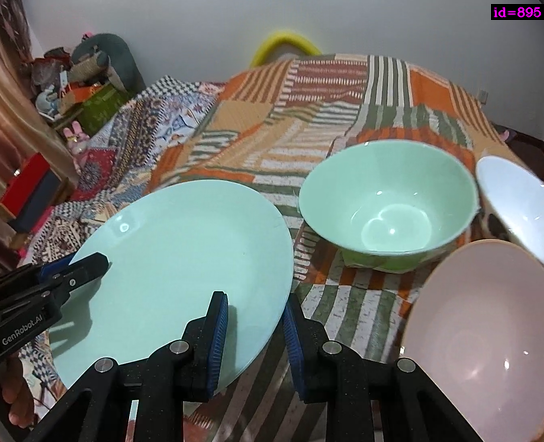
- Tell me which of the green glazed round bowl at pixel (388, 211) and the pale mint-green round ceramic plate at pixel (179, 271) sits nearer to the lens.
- The pale mint-green round ceramic plate.
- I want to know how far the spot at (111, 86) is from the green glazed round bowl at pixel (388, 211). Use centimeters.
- 155.3 centimetres.
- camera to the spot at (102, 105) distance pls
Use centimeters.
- 103.9 centimetres.
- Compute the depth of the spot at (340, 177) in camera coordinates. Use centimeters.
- 22.2 centimetres.
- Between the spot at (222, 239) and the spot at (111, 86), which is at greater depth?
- The spot at (111, 86).
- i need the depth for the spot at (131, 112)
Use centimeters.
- 68.6 centimetres.
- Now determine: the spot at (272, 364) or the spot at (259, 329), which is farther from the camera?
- The spot at (272, 364).
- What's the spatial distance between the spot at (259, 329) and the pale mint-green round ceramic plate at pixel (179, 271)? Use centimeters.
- 7.2 centimetres.
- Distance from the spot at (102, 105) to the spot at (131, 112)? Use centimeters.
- 64.6 centimetres.
